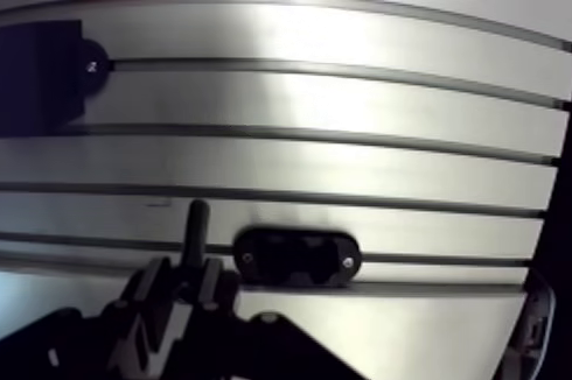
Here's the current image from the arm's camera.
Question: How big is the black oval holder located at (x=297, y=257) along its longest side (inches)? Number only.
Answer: 4.1

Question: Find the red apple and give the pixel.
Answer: No red apple in view

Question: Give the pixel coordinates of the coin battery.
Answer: Not in view

